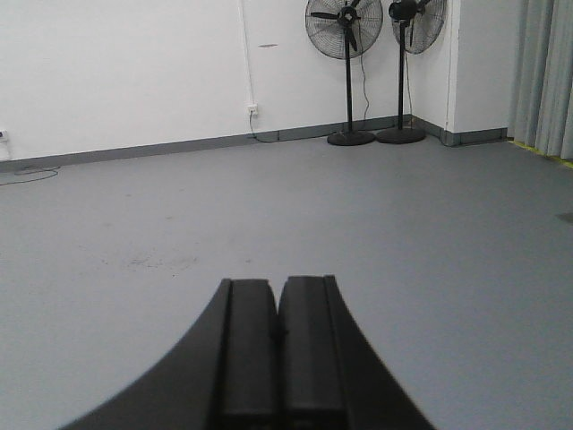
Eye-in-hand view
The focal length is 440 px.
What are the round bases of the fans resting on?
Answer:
The round bases are resting on the grey floor.
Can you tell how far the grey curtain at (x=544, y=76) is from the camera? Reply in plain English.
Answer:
Estimated at 284 centimeters.
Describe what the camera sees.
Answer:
The view shows a mostly empty room with a smooth grey floor and white walls. Two black fans on tall stands are near the far corner, and a pale curtain hangs at the right. The dark gripper fingers reach in from the bottom of the picture.
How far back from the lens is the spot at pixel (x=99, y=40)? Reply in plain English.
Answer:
It's roughly 339 centimeters from the lens.
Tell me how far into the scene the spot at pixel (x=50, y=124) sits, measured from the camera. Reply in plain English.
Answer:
The depth is 358 centimeters.
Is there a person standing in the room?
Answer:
No, nobody is in view.
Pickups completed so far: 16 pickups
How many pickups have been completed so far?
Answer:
16 pickups
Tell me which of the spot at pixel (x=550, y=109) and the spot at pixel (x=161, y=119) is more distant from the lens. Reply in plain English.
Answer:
The spot at pixel (x=161, y=119) is further away.
